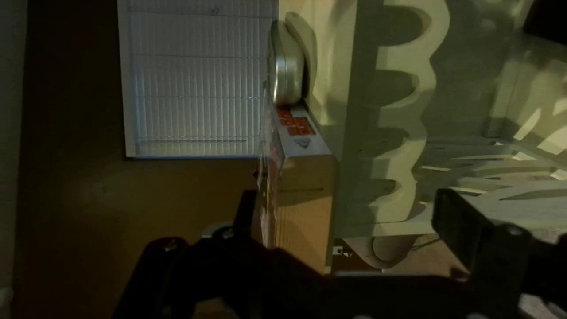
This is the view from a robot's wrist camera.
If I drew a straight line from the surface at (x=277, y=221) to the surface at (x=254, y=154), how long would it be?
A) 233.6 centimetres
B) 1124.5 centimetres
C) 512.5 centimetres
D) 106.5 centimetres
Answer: A
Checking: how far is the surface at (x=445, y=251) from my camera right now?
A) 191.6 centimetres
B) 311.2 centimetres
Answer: A
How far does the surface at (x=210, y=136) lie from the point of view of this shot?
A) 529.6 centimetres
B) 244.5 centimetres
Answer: B
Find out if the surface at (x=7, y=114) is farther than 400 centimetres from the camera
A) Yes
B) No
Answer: B
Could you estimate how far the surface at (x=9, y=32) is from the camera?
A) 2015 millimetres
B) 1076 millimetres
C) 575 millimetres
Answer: A
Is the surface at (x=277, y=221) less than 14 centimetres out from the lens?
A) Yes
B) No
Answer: B
